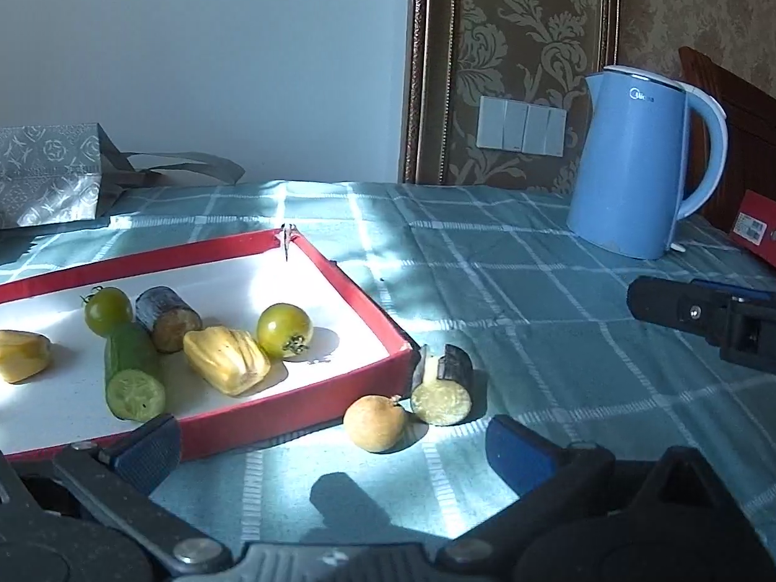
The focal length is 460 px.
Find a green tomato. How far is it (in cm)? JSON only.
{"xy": [285, 330], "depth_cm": 27.6}
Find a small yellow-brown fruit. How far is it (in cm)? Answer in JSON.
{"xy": [374, 422], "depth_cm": 21.9}
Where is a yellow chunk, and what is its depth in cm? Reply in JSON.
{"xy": [20, 355], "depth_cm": 24.1}
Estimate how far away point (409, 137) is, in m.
0.699
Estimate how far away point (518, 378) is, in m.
0.283
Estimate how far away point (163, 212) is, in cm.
53.0
